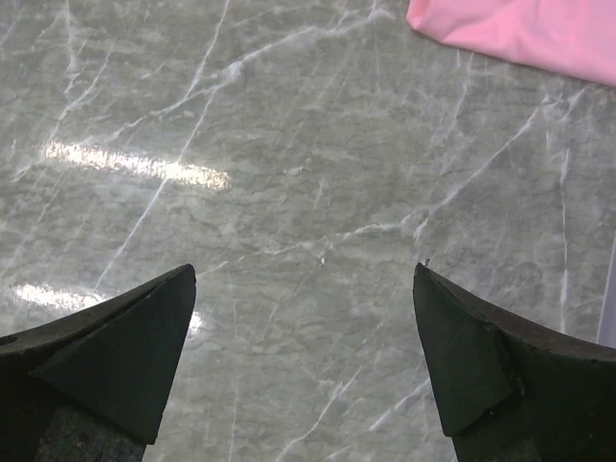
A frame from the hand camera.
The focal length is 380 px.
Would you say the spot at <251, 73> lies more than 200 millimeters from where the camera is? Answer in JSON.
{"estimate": true}
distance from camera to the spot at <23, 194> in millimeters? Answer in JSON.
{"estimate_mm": 327}
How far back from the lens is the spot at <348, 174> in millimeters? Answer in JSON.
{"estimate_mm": 335}
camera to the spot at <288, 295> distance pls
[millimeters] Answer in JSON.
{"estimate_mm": 334}
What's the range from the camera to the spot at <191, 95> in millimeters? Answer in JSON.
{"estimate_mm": 331}
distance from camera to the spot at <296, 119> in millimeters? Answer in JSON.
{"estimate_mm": 333}
